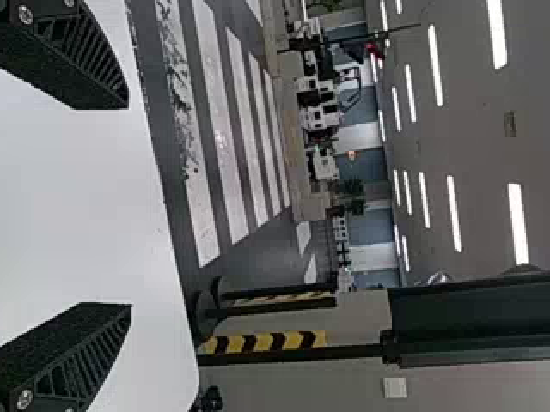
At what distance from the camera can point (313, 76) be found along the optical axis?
28.994 feet

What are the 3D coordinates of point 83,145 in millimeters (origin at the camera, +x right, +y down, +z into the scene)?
(-250, -80, 480)

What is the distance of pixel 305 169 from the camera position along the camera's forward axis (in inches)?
294.68

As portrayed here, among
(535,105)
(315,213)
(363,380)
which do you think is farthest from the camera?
(315,213)

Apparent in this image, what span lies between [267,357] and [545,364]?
1.632m

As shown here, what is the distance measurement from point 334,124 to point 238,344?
8.094m

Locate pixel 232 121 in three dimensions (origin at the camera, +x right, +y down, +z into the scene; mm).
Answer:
(-430, -865, 3781)

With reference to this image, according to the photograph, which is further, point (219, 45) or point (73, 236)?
point (219, 45)

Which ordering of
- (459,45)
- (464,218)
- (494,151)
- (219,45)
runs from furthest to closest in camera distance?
(464,218), (459,45), (494,151), (219,45)

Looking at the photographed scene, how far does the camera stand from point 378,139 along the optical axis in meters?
13.719

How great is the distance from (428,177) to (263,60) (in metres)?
4.095

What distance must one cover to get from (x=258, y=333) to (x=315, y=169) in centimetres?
704.6

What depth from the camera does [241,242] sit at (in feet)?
11.568

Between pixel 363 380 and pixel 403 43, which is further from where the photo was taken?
pixel 403 43

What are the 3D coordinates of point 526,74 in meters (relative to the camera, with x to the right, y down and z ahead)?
(2.178, -1.141, 3.248)

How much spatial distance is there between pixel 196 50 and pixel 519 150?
3.114 meters

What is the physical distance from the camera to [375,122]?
45.347 ft

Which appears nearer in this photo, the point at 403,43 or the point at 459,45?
the point at 459,45

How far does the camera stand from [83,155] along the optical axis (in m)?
0.477

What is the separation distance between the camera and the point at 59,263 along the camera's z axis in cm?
41.4

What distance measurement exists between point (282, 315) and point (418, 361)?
1407 mm

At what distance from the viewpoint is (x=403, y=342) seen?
4.781 feet

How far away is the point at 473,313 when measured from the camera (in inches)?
58.42
